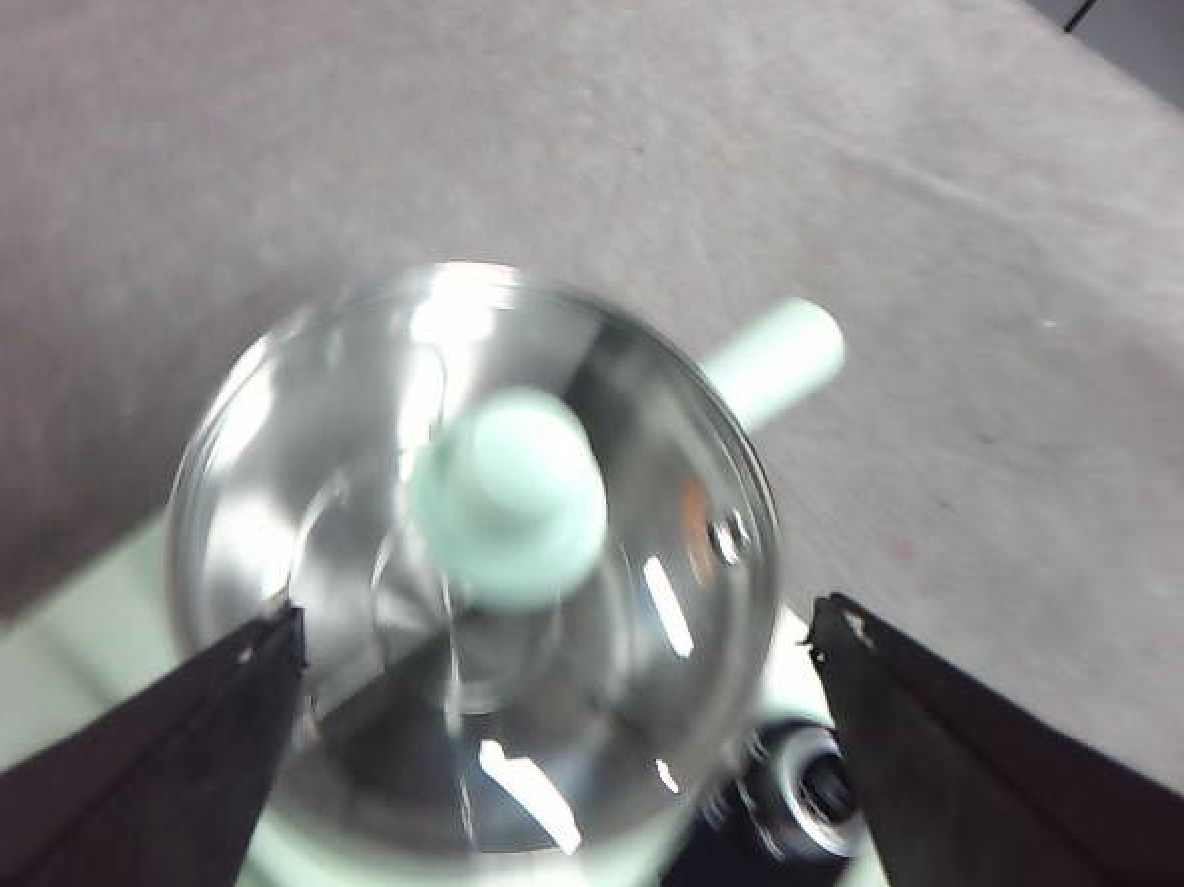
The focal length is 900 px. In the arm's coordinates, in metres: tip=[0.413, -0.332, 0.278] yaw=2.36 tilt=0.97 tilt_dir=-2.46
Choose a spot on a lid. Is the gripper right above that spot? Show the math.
Lid: pixel (509, 507)
Where the gripper would land: (493, 799)
Gap right in the picture ~ -0.003 m
Gap up in the picture ~ 0.050 m
Picture right, in the arm's axes = (cos(yaw), sin(yaw)) = (cos(2.36), sin(2.36)) = (-0.710, 0.704)
Picture up, in the arm's axes = (-sin(yaw), cos(yaw)) = (-0.704, -0.710)
Move = gap right * picture right + gap up * picture up = -0.003 * (-0.710, 0.704) + 0.050 * (-0.704, -0.710) = (-0.033, -0.038) m
Goal = tip + move = (0.413, -0.332) + (-0.033, -0.038) = (0.380, -0.370) m
Distance to move = sqrt((-0.033)**2 + (-0.038)**2) = 0.050 m
Lined up (within 0.02 m)? 0.050 >= 0.02, so no
